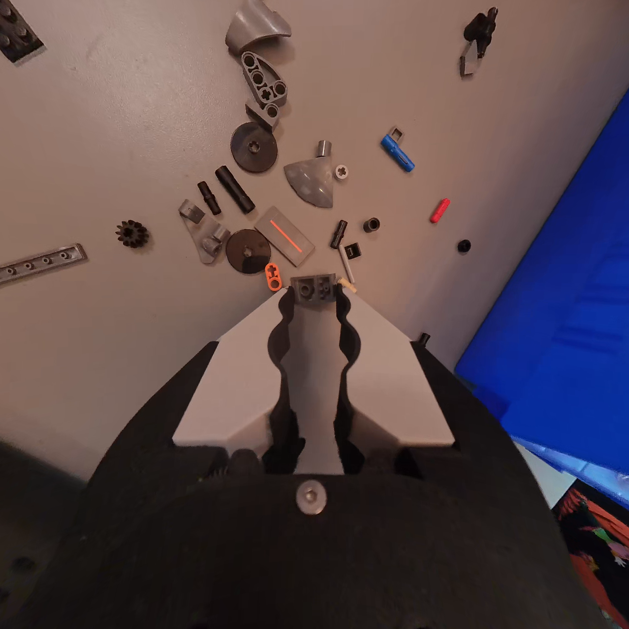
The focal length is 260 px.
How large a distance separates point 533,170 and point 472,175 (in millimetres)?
45

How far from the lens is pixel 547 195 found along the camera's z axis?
0.582ft

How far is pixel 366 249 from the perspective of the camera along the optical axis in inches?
6.33

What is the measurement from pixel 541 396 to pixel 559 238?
0.103 meters

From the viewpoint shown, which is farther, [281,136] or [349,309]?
[281,136]

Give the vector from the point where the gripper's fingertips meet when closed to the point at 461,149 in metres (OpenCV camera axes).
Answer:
(0.089, -0.086, 0.009)

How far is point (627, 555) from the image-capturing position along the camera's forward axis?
103.7 centimetres

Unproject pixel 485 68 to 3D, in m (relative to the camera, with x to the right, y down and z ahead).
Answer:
(0.101, -0.146, 0.156)

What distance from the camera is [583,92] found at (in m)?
0.170

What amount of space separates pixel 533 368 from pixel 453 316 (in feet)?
0.180

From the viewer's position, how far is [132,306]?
0.142 m

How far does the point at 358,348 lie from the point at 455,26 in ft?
0.641

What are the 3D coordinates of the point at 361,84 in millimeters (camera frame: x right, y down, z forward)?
(26, -127, 146)

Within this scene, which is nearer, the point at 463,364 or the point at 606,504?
the point at 463,364

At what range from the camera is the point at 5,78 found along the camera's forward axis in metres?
0.118

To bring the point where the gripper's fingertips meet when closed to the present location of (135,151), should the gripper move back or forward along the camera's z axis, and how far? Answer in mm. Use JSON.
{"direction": "back", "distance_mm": 21}

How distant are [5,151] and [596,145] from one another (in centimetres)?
33.4

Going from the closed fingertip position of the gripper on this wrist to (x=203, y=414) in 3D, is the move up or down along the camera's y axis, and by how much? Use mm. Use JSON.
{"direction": "down", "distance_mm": 41}

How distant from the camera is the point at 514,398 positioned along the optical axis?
0.437 ft

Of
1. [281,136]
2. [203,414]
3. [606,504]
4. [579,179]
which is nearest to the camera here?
[203,414]

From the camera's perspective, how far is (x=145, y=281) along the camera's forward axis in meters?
0.141

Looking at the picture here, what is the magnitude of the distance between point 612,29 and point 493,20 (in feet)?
0.306

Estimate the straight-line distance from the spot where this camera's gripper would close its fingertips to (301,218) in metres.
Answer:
0.041

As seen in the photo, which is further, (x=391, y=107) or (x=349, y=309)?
(x=391, y=107)

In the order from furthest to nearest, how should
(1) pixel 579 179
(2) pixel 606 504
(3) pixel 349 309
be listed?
(2) pixel 606 504
(1) pixel 579 179
(3) pixel 349 309

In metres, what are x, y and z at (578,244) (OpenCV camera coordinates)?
(0.147, -0.039, 0.147)

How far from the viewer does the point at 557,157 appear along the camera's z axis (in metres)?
0.174
